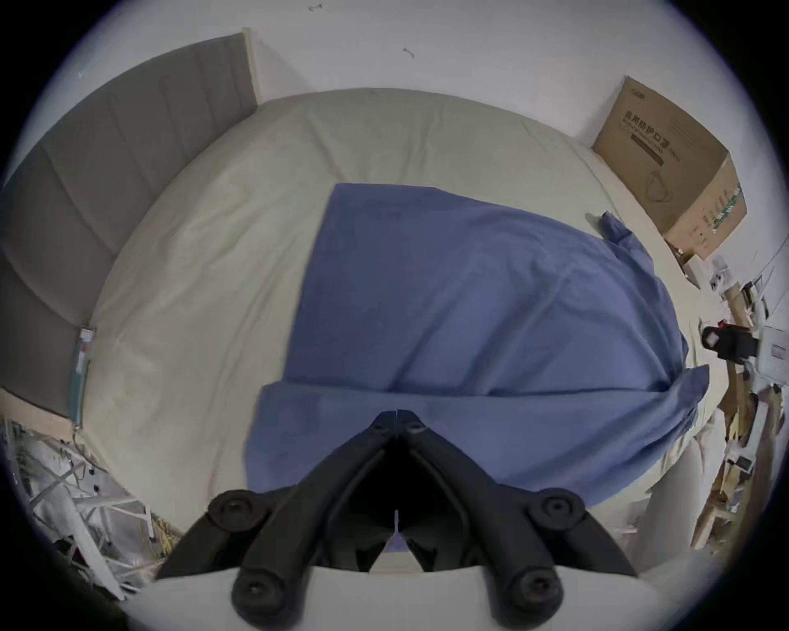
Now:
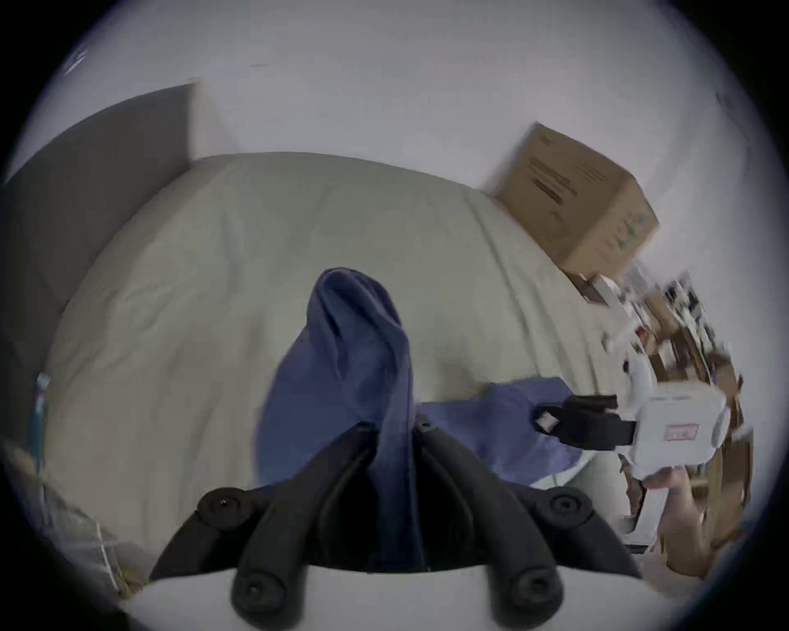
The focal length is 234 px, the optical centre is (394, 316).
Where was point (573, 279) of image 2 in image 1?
[672, 249]
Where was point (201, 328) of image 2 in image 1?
[309, 255]
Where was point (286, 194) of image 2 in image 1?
[386, 119]
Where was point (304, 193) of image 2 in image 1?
[406, 119]
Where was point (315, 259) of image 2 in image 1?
[449, 180]
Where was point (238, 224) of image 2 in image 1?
[337, 144]
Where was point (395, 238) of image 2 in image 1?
[523, 171]
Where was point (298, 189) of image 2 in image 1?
[397, 115]
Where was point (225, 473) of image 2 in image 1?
hidden
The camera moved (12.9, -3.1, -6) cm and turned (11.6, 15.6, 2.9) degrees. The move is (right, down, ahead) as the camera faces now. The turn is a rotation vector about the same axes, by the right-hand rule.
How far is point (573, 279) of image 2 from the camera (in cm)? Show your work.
In image 1: (672, 249)
Lens distortion: too large to triangulate
Depth by eye ≈ 78.1 cm
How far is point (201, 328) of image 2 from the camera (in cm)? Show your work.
In image 1: (309, 255)
Lens distortion: too large to triangulate
Depth by eye ≈ 25.8 cm
